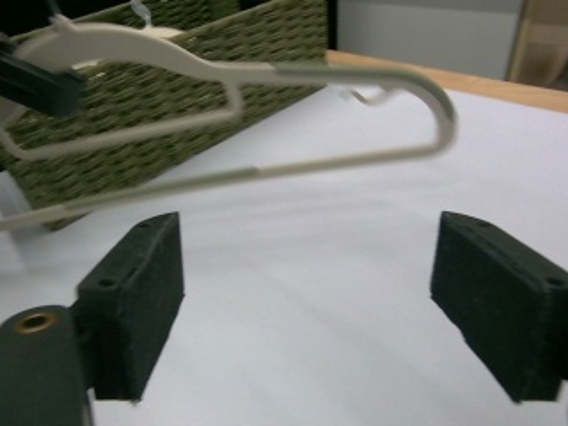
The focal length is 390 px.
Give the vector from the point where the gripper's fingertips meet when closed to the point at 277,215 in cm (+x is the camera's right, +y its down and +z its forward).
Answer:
(-1.1, -0.4, 21.1)

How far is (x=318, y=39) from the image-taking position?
46.8 centimetres

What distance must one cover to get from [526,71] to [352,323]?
153.0cm

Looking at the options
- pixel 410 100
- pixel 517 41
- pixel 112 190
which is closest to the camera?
pixel 112 190

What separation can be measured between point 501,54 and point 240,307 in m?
1.455

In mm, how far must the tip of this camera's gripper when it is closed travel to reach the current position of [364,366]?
134

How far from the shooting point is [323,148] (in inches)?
15.58

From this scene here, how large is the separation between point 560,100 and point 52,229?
552mm

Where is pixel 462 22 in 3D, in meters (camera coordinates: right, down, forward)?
(0.620, -0.664, 1.348)

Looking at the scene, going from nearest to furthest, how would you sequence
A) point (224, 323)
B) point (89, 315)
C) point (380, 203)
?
point (89, 315) → point (224, 323) → point (380, 203)

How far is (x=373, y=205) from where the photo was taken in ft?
1.042

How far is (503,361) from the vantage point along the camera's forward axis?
3.17 inches

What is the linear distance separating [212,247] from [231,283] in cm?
4.4

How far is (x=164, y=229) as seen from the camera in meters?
0.091

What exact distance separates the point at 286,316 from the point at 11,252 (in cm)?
25.9

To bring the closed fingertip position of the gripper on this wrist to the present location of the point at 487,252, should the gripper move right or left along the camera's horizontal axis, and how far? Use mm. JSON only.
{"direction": "right", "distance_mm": 37}

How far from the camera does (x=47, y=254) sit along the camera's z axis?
325mm

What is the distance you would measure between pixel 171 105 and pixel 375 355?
29.3cm

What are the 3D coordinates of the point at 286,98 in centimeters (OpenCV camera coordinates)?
(0.3, -14.0, 47.3)

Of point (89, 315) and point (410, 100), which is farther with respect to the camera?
point (410, 100)

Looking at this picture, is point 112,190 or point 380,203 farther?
point 112,190

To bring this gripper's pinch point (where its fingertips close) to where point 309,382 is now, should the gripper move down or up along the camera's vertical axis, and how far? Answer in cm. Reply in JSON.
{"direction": "down", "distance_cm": 8.6}

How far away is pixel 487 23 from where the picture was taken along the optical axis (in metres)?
1.305

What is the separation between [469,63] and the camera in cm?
141.1

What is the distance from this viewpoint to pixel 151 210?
0.355m

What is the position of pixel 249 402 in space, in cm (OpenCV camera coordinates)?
(-1.9, 10.2, 20.7)

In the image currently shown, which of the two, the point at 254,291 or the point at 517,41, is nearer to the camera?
the point at 254,291
